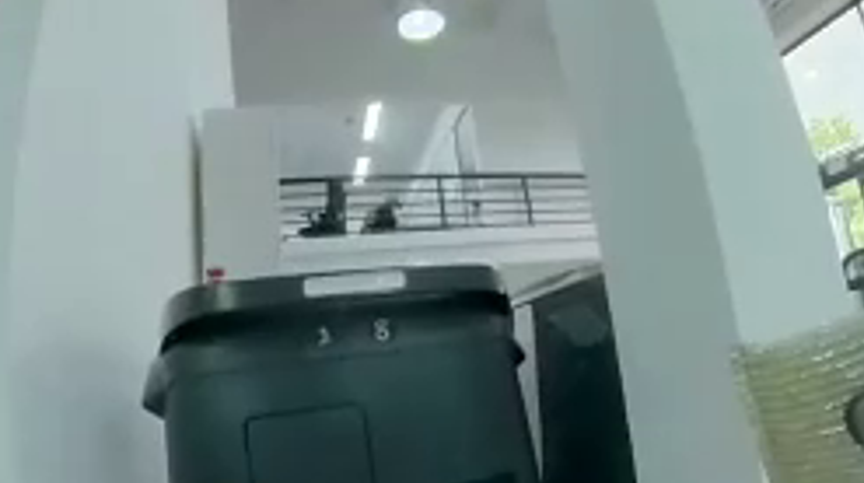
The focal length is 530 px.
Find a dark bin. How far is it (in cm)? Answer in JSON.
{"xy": [348, 432], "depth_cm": 69.4}
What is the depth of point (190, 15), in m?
1.75
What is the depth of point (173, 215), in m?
1.42
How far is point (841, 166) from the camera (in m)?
5.17
